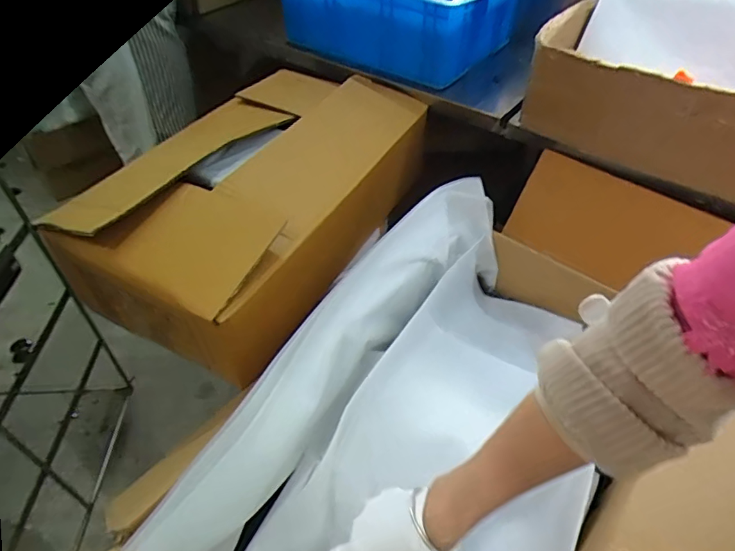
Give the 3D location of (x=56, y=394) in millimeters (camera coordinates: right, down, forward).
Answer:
(-722, 277, 1100)

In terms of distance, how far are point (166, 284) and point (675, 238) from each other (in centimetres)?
72.1

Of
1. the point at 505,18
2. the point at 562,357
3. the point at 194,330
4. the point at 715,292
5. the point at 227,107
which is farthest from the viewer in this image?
the point at 505,18

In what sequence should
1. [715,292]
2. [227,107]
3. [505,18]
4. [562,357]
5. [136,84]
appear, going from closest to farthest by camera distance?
[715,292] < [562,357] < [227,107] < [505,18] < [136,84]

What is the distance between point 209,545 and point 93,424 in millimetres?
823

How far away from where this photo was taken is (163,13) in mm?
889

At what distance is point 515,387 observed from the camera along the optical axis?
610 millimetres

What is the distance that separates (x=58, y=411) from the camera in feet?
3.631

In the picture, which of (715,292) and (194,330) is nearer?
(715,292)

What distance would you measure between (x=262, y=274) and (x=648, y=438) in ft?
1.375

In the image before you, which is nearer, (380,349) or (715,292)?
(715,292)

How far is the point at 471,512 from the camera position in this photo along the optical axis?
1.194 ft

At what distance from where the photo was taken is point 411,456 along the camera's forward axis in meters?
0.544

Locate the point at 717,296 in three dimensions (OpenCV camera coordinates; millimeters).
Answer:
(194, 12, 263)

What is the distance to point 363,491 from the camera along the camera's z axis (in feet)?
1.683

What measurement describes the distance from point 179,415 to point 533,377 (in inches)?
36.26

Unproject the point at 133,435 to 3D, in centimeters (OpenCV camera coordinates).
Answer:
(-56.1, 38.4, 113.6)

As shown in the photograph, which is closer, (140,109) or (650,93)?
(650,93)

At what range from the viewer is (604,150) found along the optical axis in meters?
0.678

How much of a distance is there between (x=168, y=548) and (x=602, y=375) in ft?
1.219

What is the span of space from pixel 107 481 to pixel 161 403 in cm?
19.7

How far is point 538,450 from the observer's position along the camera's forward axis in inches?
13.91

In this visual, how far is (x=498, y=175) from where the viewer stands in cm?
120.9
